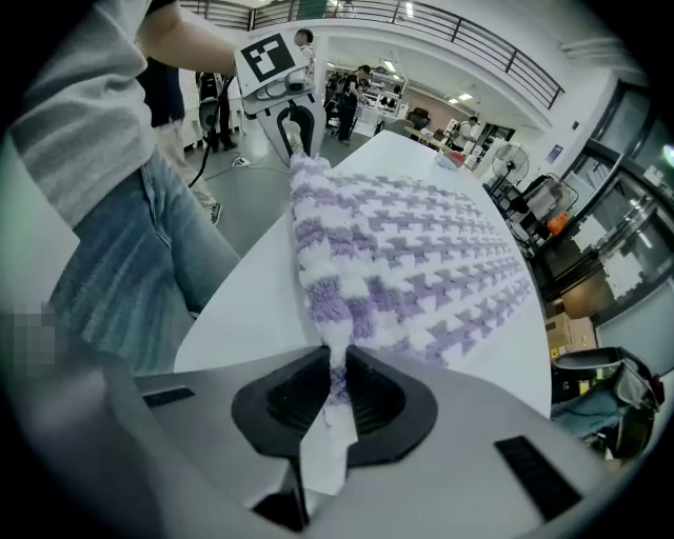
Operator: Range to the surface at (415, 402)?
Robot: ~4.8 centimetres.
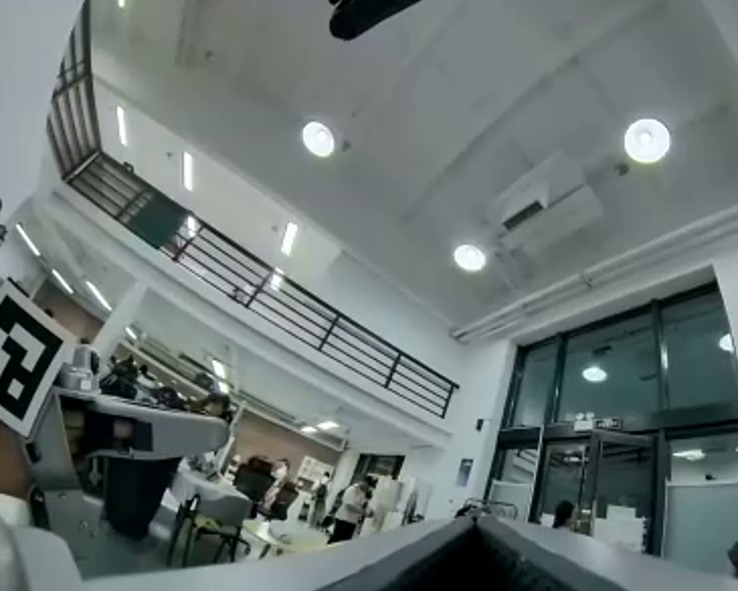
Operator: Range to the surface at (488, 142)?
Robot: ~404.4 centimetres.
